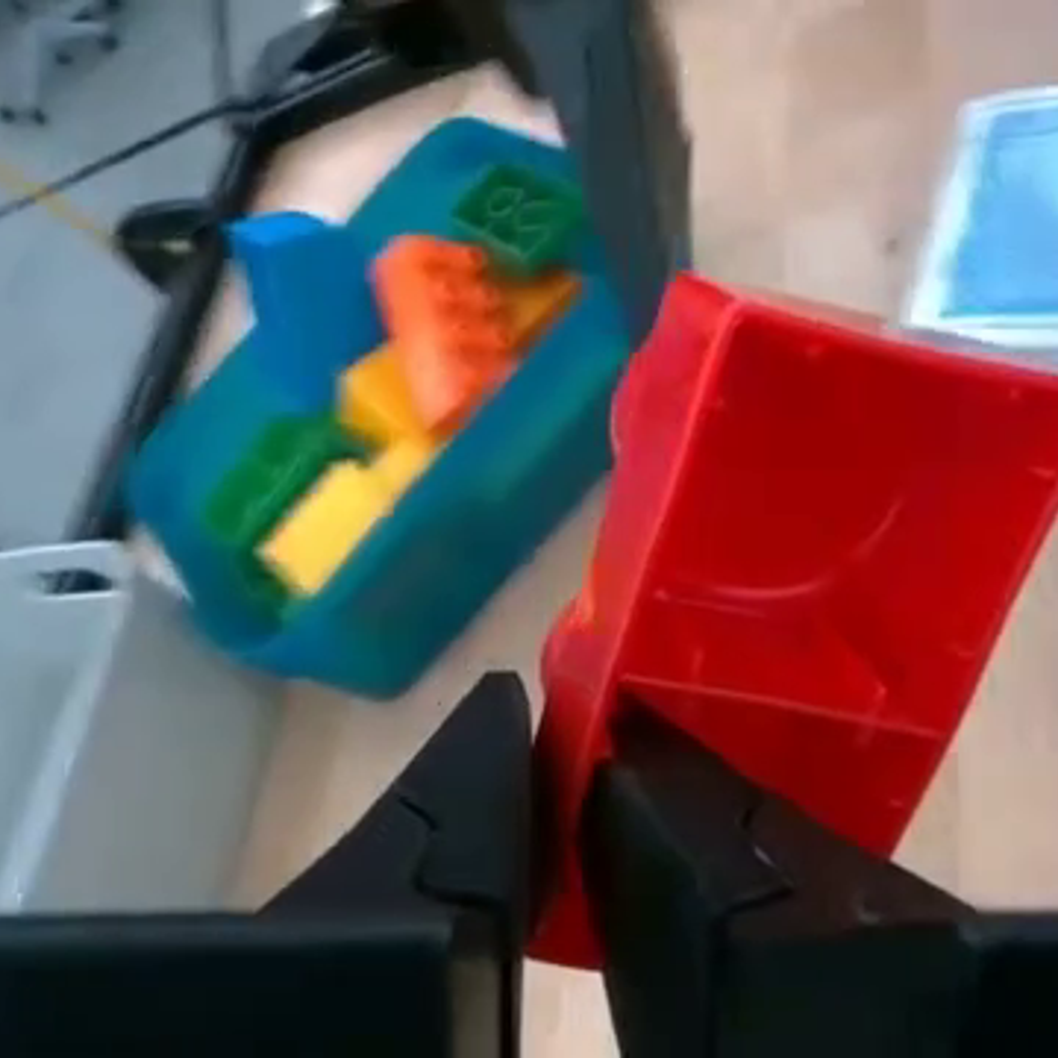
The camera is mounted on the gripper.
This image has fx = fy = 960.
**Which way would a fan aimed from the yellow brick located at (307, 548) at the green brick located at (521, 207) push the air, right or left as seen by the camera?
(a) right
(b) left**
a

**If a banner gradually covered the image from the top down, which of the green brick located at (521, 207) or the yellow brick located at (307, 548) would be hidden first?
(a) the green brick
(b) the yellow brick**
a

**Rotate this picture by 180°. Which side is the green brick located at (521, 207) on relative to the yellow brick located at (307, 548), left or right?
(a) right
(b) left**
b

